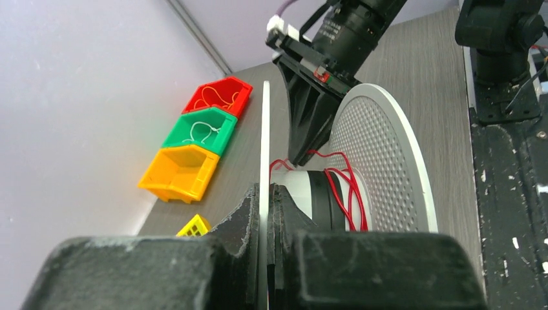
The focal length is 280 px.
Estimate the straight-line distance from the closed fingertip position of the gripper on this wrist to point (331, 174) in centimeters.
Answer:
5.2

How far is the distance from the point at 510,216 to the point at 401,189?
0.320 m

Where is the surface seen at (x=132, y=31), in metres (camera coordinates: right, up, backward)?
(-0.386, 0.340, -0.756)

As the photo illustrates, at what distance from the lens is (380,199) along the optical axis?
0.144 m

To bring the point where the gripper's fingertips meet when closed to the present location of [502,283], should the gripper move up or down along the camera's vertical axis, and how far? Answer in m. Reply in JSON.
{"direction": "down", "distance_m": 0.123}

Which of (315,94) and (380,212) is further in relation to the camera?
(315,94)

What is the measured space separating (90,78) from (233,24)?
0.438m

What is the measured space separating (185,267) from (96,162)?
752 mm

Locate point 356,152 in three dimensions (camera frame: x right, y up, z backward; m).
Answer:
(0.052, 0.002, -0.177)

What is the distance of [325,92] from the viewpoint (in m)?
0.250

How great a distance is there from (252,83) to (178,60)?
24.4 centimetres

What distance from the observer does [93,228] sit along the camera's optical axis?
64.4cm

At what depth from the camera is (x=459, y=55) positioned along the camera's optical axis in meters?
0.525

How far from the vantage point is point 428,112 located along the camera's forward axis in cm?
48.6

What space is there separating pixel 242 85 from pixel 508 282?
68.3cm

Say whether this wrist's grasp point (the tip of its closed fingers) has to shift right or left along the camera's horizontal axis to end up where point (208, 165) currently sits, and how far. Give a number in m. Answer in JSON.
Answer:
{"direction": "left", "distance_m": 0.151}

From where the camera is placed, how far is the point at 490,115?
418mm

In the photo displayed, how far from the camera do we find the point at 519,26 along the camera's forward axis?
352mm

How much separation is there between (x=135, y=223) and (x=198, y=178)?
24.1 cm

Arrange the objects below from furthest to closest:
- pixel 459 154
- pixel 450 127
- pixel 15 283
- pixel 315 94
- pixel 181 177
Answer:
pixel 181 177 > pixel 15 283 > pixel 450 127 > pixel 459 154 > pixel 315 94

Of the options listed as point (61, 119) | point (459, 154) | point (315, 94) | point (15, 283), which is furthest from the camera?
point (61, 119)

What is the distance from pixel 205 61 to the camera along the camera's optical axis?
0.964 m

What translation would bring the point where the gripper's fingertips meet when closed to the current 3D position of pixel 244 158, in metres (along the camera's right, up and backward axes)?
(-0.067, 0.012, -0.516)

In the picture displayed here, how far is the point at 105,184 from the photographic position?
0.673 metres

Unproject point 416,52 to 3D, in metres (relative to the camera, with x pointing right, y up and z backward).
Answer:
(0.303, 0.220, -0.590)

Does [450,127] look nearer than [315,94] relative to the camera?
No
